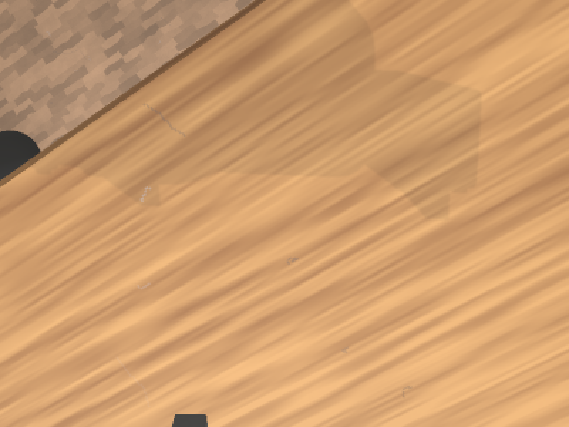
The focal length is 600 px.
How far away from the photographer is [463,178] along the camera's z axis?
0.588 ft

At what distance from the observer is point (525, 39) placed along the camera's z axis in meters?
0.171

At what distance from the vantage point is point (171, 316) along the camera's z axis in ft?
0.633

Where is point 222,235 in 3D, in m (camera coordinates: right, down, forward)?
(-0.019, 0.007, 0.186)

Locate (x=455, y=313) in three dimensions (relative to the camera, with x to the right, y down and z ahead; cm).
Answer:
(5.3, 3.2, 18.8)

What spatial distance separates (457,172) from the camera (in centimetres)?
17.9

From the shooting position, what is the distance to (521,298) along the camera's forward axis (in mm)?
186

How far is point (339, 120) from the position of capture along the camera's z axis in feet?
0.582

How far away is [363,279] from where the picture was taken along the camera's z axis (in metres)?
0.187

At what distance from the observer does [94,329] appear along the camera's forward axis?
0.641 feet

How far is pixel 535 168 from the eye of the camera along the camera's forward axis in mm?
178
